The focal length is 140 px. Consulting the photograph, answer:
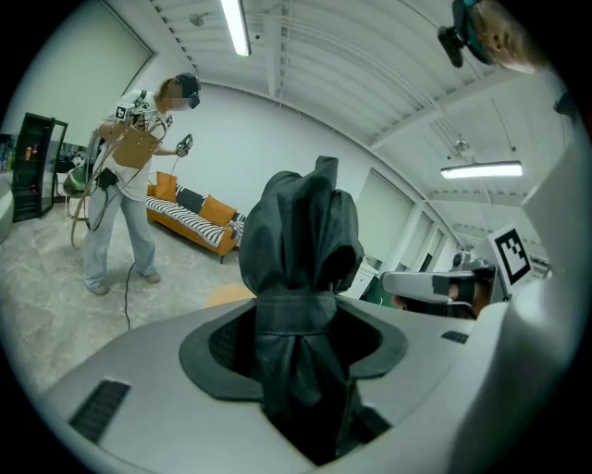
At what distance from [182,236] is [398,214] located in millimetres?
3946

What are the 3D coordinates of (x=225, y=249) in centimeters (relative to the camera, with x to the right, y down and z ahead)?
(-85.9, 19.1, 162.2)

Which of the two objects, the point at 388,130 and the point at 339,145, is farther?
the point at 339,145

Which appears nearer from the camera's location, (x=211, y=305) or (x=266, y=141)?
(x=211, y=305)

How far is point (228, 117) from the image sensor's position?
1.728 metres

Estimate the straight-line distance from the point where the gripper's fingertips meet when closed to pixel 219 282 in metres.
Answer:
1.532

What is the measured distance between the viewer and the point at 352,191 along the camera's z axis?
222.2 centimetres

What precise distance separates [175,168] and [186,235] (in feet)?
4.301

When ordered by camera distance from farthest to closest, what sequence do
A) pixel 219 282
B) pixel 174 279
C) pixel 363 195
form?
1. pixel 363 195
2. pixel 219 282
3. pixel 174 279

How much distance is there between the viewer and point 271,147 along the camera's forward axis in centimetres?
193.6

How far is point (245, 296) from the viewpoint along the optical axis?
77.4cm

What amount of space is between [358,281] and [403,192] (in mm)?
2101

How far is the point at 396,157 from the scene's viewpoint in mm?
1981

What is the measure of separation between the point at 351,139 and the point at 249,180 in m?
1.855

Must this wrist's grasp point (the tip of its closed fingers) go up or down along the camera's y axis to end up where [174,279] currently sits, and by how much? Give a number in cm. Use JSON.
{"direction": "down", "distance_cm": 36.1}

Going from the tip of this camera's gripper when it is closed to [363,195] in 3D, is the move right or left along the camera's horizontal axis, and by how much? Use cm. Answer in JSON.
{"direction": "right", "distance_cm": 124.4}

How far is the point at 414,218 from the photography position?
8.245 ft

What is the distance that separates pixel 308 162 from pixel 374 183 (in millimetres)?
1319

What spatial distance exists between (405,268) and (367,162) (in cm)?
286.4

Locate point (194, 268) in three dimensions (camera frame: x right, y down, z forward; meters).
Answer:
(-1.089, 0.371, 1.313)

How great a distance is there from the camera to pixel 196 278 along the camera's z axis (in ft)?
3.937

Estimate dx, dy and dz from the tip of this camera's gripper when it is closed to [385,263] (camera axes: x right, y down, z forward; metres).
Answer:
(2.042, 0.608, 2.678)

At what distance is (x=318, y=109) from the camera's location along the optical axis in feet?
5.661

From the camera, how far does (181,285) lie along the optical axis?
1006mm

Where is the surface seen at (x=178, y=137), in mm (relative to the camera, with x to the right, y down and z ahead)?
(-1941, -1629, 1653)

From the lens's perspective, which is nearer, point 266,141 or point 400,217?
point 266,141

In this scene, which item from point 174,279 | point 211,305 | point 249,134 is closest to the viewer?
point 211,305
